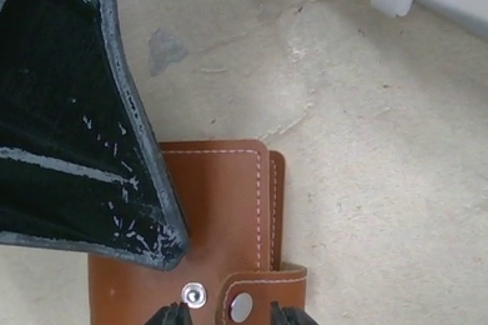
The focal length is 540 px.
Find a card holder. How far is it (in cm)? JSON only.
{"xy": [230, 279], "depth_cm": 17.8}
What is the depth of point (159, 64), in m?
0.213
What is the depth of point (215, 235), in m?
0.184
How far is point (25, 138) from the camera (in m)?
0.130
